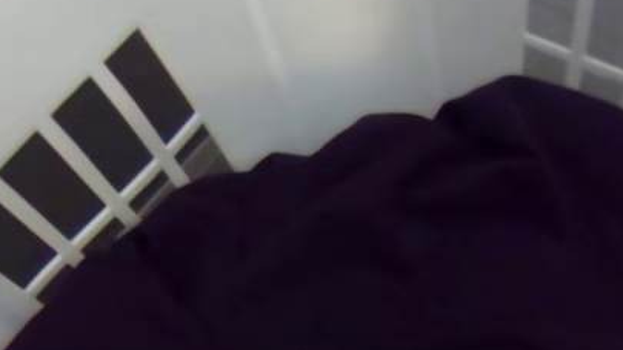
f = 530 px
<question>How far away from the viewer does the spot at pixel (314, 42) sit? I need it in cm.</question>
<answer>~18.5 centimetres</answer>
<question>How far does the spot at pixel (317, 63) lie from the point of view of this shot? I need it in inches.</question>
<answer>~7.4 inches</answer>
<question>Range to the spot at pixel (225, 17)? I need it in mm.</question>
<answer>~167 millimetres</answer>
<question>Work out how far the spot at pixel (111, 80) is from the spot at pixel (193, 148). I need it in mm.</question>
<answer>~38 millimetres</answer>
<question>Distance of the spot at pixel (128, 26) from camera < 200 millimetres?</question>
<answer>yes</answer>
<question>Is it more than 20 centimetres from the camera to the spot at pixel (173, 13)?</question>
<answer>no</answer>
